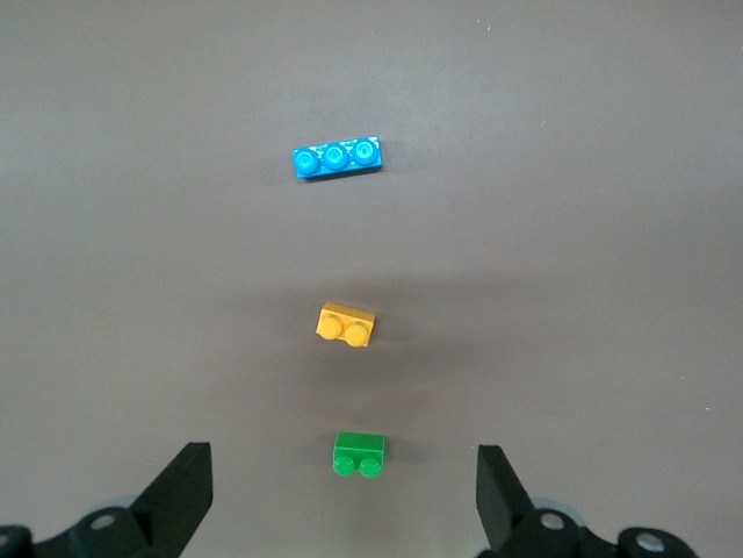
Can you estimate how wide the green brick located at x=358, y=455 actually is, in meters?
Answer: 0.045m.
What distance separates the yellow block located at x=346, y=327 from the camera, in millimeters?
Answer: 517mm.
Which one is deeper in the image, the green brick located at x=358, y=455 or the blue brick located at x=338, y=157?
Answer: The green brick.
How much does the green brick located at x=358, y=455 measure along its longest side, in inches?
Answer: 2.6in.
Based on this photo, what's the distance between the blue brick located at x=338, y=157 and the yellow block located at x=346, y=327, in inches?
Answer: 7.4in.
